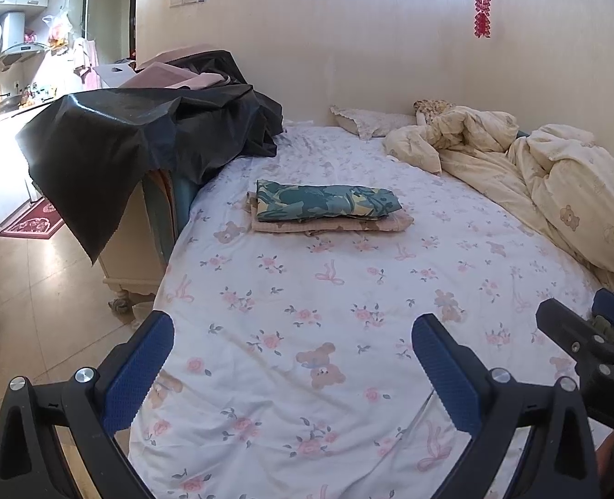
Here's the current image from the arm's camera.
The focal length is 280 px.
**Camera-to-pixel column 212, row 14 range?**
Roughly 118.4 cm

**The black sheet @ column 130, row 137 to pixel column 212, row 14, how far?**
Roughly 142.8 cm

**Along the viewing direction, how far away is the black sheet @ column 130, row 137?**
Roughly 39.8 cm

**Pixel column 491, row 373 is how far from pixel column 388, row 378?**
Roughly 29.3 cm

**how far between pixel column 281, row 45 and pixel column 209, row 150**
Roughly 119.2 cm

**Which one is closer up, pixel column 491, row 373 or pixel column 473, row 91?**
Pixel column 491, row 373

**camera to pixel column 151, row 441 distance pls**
Roughly 21.9 cm

